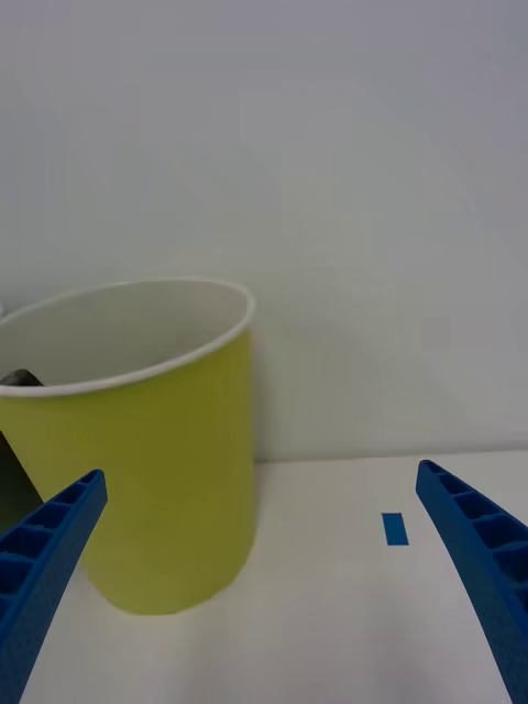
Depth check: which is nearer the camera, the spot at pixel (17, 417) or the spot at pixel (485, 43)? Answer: The spot at pixel (17, 417)
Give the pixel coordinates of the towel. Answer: Not in this picture
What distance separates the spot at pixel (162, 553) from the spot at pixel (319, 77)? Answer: 37.9 cm
